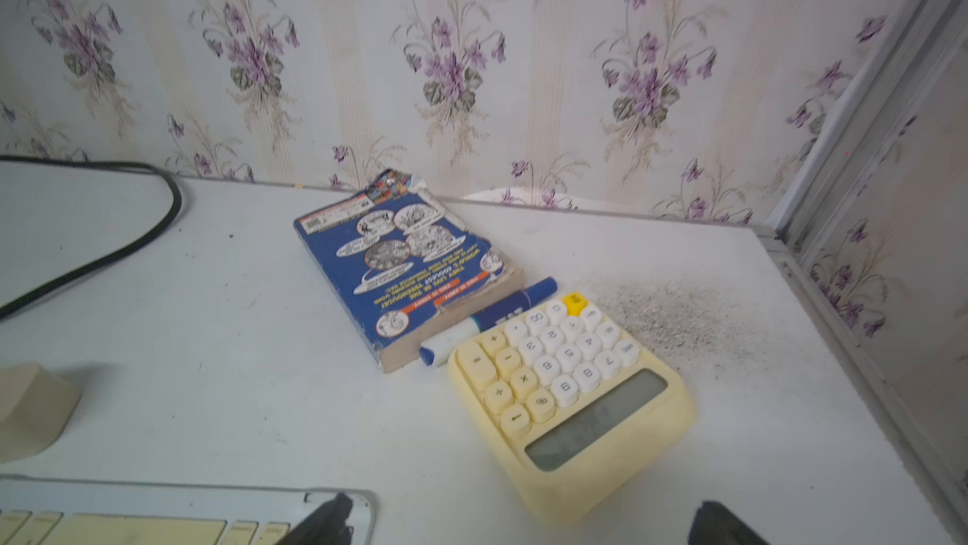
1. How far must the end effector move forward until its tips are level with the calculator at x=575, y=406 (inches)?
4.5
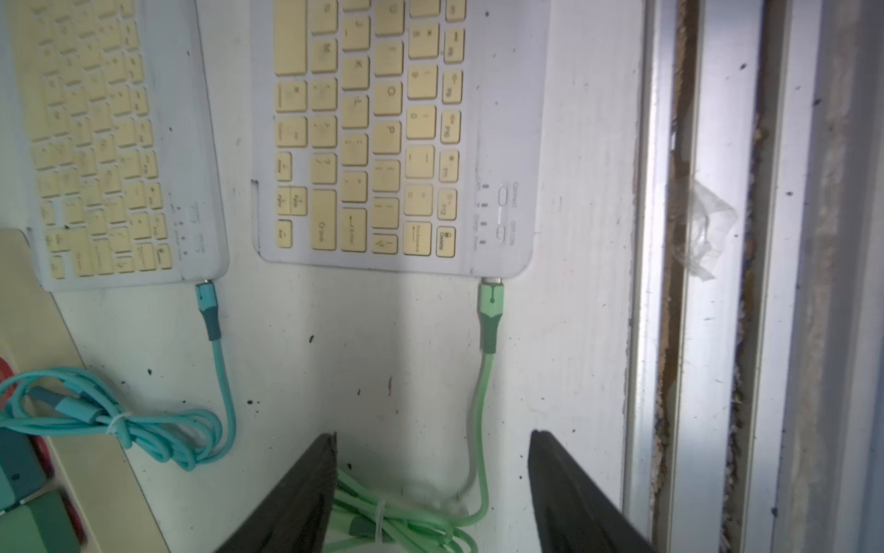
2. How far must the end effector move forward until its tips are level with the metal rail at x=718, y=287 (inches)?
2.1
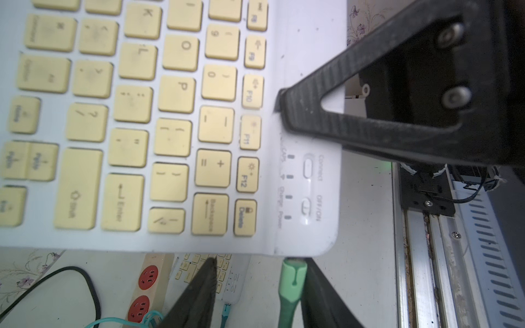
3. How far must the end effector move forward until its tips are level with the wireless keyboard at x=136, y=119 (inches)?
0.4
